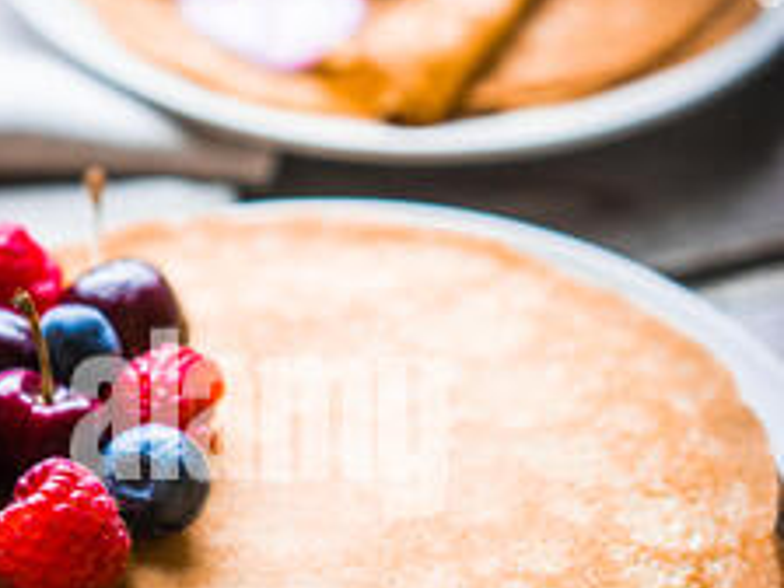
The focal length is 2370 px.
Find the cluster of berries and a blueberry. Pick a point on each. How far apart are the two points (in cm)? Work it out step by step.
Cluster of berries: pixel (40, 428), depth ≈ 36.3 cm
Blueberry: pixel (155, 477), depth ≈ 36.1 cm
Gap in the image plane ≈ 1.9 cm
Depth gap = 36.3 − 36.1 = 0.2 cm
Total distance = √(gap in the image plane² + depth gap²) = √(1.9² + 0.2²) = 1.9 cm
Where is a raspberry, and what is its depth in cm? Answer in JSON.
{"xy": [57, 537], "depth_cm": 34.9}
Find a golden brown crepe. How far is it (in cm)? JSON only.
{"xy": [540, 1], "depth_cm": 51.4}
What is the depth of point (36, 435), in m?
0.364
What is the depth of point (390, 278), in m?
0.420
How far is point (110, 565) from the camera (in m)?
0.355
